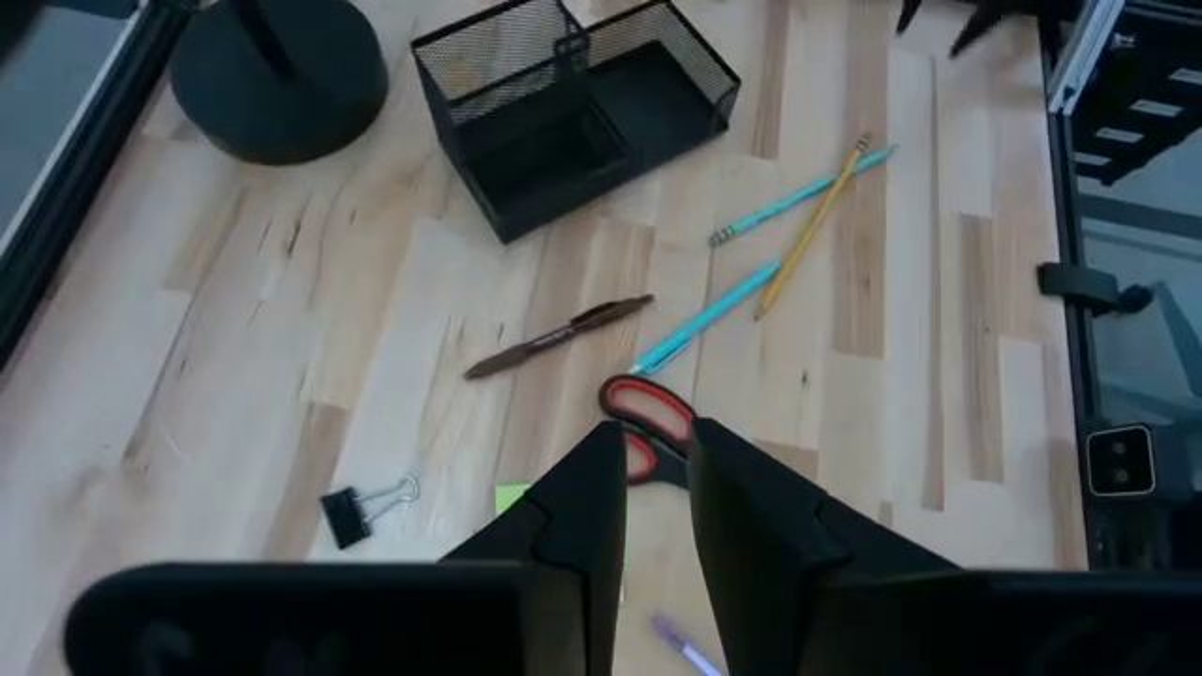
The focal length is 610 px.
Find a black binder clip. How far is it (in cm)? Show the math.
Location: (348, 519)
Endpoints: (329, 524), (419, 488)
Size in pixels = sqrt((419 - 329)**2 + (524 - 488)**2) = 97 px
Physical size ~ 5.7 cm
Distance = focal length * physical size / size in pixels = 610 * 5.7 / 97 = 35.8 cm
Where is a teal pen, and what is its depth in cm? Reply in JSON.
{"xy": [669, 348], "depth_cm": 42.7}
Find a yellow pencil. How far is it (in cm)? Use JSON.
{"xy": [861, 143], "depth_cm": 50.4}
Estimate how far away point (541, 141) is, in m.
0.45
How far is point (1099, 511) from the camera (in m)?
0.41
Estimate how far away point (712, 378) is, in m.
0.43
